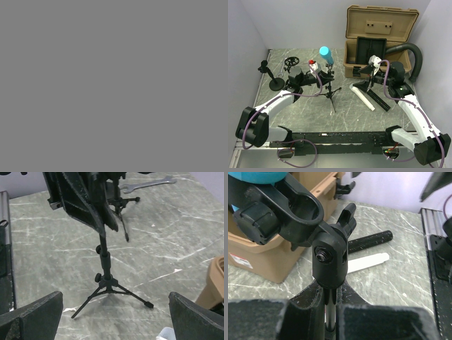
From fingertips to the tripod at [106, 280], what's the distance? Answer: Around 0.249 m
